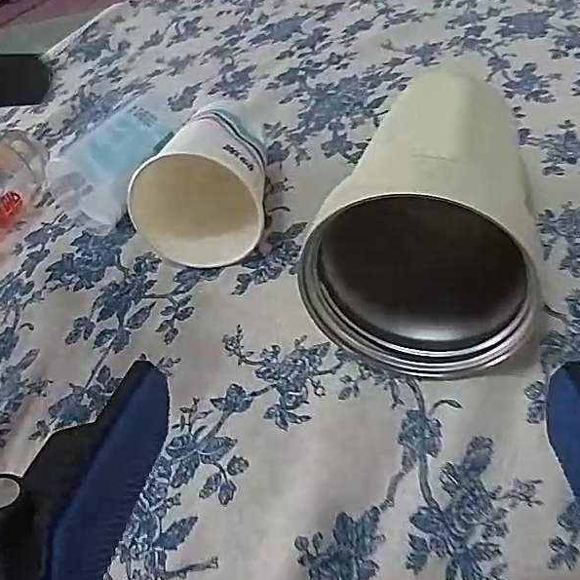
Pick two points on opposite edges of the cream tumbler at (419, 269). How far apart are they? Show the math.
Physical size ~ 12.4 cm
Edge pixels: (392, 103), (438, 378)
Size in pixels = sqrt((438 - 392)**2 + (378 - 103)**2) = 279 px
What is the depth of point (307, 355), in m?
0.264
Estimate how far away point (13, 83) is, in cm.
18.0
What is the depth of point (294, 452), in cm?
22.6
